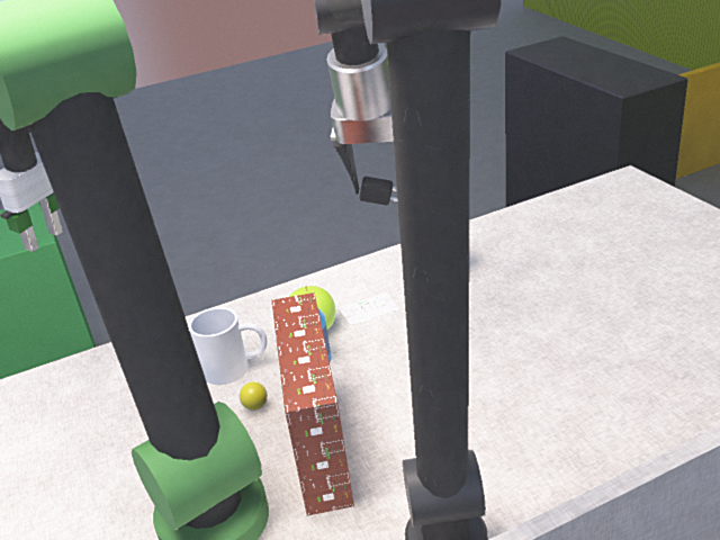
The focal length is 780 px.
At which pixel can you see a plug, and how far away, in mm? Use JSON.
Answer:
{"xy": [377, 190], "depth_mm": 1074}

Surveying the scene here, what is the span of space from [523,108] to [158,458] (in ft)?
6.200

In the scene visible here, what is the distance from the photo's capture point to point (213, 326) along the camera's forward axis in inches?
46.35

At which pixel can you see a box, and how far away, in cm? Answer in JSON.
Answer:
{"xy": [311, 405], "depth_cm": 84.5}

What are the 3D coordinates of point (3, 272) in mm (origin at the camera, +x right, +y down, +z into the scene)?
(-1045, 8, 2292)

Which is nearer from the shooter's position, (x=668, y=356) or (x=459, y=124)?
(x=459, y=124)

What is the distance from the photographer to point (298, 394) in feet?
2.831

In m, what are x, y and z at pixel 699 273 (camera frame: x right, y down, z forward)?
(0.549, 0.006, 1.263)

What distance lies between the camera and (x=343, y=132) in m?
0.983

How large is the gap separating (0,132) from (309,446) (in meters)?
0.532

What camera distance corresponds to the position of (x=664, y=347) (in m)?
1.121

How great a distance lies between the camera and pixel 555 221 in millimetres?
1452

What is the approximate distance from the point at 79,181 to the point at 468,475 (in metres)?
0.468

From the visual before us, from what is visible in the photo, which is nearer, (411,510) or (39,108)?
(39,108)

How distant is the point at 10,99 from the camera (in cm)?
63.1

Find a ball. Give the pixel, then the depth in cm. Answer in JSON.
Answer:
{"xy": [253, 395], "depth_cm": 107.5}

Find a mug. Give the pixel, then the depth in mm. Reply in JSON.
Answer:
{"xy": [224, 347], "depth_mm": 1120}

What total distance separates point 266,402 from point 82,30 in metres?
0.599

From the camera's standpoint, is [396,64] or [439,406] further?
[439,406]

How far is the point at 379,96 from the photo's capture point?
93.7cm

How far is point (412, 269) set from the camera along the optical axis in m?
0.591
